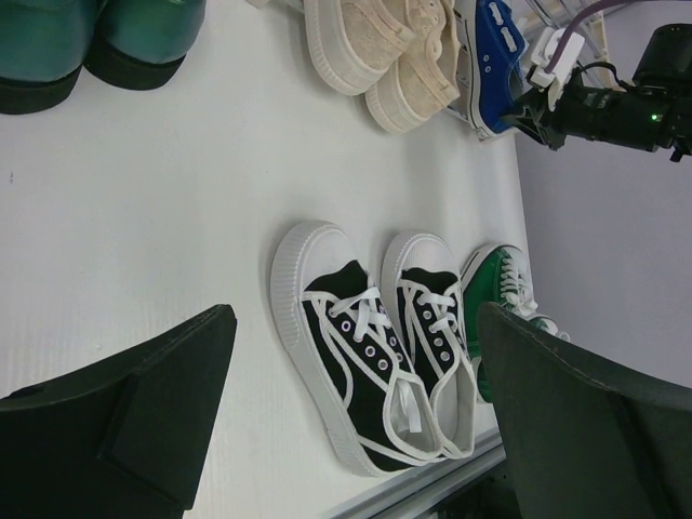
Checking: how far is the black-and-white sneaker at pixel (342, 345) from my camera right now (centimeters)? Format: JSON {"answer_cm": 35.4}
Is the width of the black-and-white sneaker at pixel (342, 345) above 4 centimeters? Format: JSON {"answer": true}
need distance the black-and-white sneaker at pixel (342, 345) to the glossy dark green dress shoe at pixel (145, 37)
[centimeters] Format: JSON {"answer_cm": 26.2}
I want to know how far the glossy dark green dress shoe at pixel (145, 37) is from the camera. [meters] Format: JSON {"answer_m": 0.267}
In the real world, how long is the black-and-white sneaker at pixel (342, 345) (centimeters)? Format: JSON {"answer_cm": 23.0}
